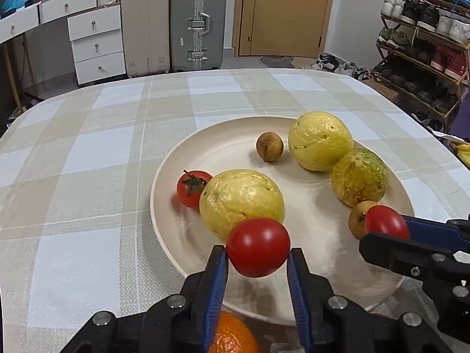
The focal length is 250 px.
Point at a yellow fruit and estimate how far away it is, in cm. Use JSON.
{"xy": [319, 138], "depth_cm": 23.4}
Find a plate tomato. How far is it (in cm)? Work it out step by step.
Pixel: (192, 182)
Edges: (183, 204), (198, 170)
Size in the image = √((198 - 183)² + (204 - 170)²) = 37 px
Real size ≈ 3.1 cm
Distance from the camera = focal length × real size / size in the image = 250 × 3.1 / 37 = 20.9 cm
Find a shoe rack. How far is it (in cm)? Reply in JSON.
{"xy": [393, 22], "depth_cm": 153.7}
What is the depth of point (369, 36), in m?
2.116
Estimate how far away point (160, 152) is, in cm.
27.7
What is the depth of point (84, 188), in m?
0.222
